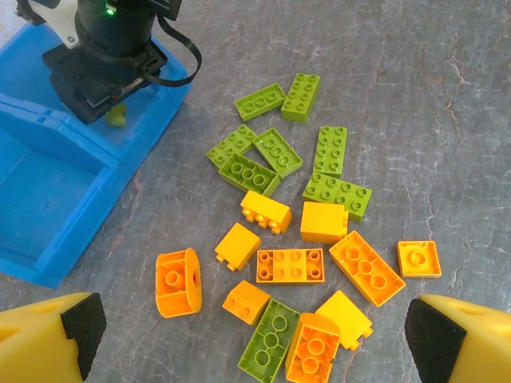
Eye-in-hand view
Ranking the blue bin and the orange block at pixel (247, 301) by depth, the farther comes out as the blue bin.
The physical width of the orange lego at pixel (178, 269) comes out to 4.4 cm.
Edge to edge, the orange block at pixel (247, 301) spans 3.5 cm.
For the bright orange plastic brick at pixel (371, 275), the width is 3.4 cm.
